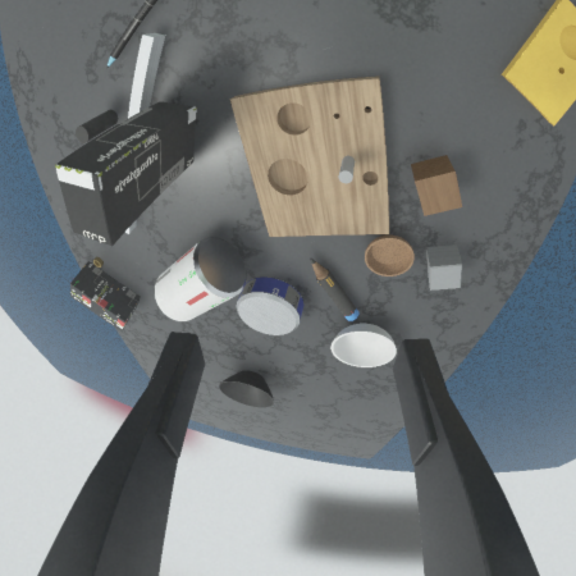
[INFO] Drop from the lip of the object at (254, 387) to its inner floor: 0.04m
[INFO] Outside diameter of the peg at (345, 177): 0.01m
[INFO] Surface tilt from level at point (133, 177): 90 degrees
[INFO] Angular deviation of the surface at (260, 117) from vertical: 90 degrees
